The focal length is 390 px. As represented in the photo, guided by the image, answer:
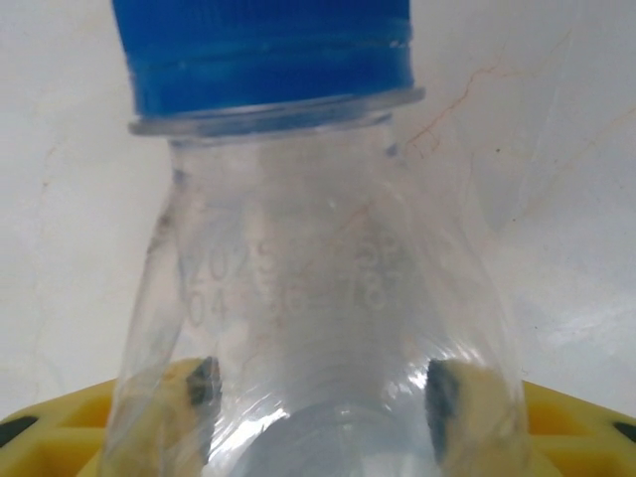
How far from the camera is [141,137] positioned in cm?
13.0

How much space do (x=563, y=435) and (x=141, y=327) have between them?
0.419 feet

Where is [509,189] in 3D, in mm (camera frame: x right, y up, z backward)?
(64, 16, -129)

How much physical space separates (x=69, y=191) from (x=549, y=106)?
16.3 cm

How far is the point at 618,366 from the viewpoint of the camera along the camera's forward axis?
0.447 feet

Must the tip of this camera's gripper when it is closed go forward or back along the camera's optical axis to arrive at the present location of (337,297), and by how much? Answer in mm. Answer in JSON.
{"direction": "forward", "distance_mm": 38}

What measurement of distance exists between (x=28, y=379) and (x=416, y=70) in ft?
0.584

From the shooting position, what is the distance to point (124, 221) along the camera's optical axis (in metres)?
0.135

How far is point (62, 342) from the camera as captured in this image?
5.64 inches

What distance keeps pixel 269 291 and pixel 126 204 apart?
0.058 m

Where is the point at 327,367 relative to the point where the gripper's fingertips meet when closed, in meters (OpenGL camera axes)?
(0.003, -0.010, -0.040)

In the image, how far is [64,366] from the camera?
145 mm

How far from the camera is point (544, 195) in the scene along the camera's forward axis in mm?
128

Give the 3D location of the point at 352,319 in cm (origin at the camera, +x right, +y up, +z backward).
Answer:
(1.2, -2.7, -13.2)

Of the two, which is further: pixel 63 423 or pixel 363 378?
pixel 363 378

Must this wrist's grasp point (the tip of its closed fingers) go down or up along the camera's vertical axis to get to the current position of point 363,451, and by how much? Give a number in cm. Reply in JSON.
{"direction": "down", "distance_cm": 4.0}

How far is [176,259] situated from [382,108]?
84mm

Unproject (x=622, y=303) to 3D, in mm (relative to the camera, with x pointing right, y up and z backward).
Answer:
(105, -22, -133)

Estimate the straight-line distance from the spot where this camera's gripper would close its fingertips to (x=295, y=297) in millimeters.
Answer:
41

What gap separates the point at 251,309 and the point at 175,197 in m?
0.046

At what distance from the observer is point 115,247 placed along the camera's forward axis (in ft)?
0.449

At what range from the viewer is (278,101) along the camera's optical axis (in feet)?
0.398

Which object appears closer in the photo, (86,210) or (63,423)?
(63,423)

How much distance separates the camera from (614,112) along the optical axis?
123 millimetres

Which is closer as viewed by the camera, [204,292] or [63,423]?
[63,423]
